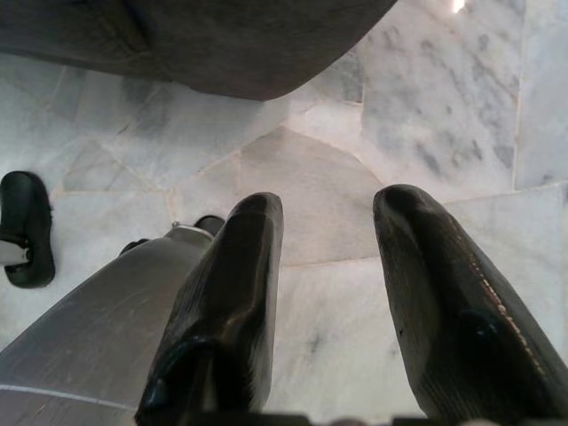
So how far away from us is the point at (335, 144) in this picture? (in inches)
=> 25.8 inches
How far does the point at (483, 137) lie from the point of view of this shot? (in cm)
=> 69.0 centimeters
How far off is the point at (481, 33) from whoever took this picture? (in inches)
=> 27.6 inches
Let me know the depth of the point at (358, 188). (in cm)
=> 65.0 centimeters
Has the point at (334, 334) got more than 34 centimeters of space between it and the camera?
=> yes
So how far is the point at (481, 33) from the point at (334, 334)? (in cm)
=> 64.4 centimeters
